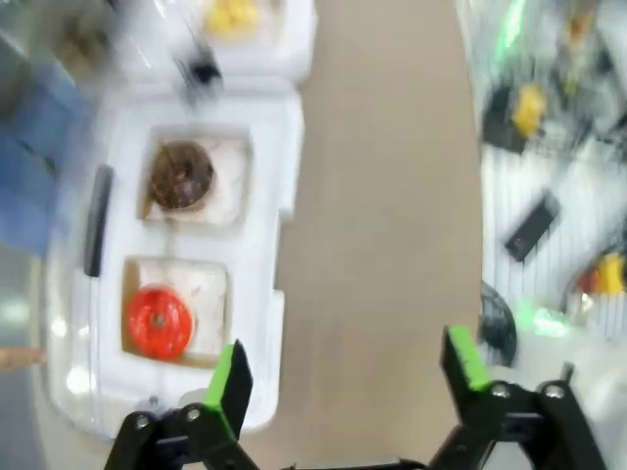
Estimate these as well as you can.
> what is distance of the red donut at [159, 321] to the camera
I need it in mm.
401
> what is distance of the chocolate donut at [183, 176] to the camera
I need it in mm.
428
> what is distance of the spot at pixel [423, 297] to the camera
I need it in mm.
425
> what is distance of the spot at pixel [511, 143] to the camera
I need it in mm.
577
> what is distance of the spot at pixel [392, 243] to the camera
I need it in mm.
435
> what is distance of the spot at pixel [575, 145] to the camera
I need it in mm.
556
